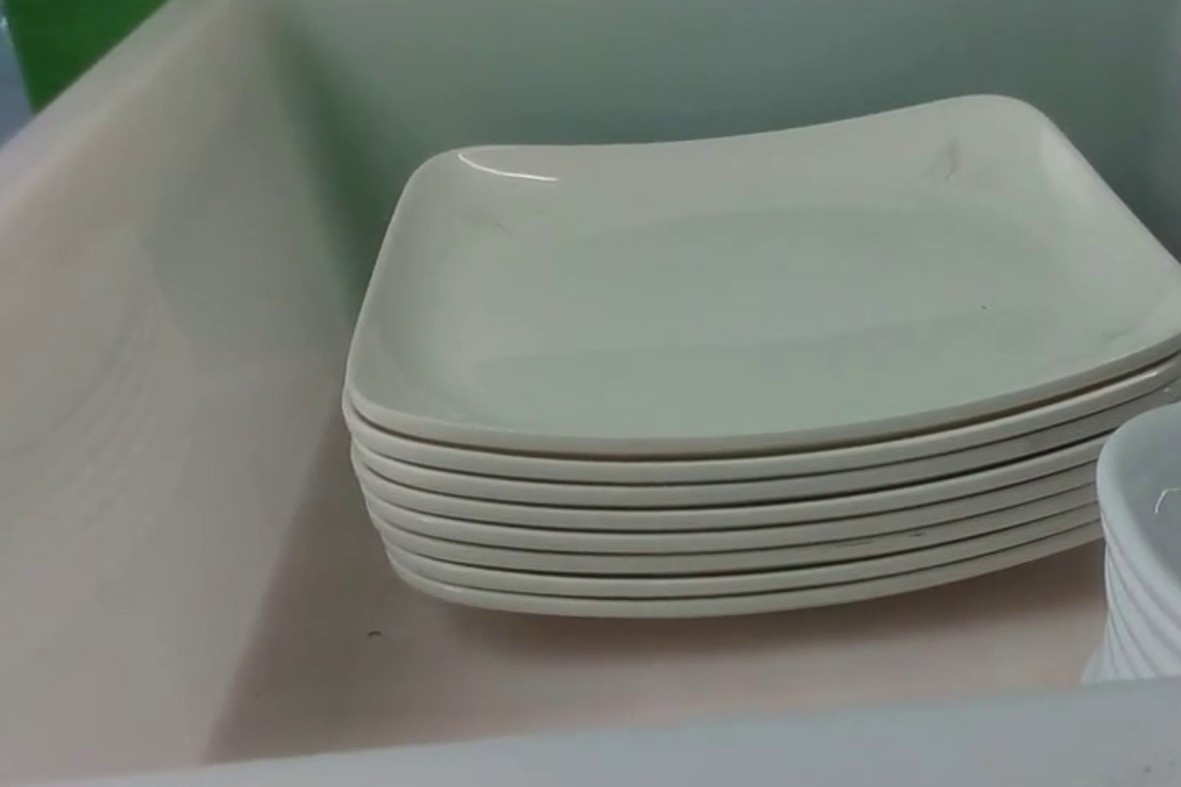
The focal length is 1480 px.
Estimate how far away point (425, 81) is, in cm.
56.8
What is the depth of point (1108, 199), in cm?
45.8
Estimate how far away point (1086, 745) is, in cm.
14.5
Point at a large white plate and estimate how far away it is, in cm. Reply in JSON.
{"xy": [860, 281], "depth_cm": 48.1}
